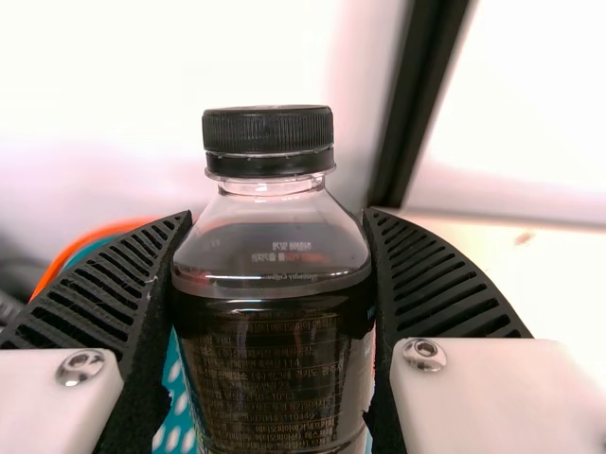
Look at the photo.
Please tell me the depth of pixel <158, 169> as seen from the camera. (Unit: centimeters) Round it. ~51 cm
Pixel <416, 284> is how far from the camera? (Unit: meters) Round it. ~0.09 m
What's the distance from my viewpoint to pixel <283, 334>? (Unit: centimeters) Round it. ~9 cm
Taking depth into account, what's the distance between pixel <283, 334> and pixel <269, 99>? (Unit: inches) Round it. ~14 in
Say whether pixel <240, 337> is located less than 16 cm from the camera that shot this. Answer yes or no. Yes
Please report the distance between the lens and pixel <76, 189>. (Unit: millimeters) ~570 mm
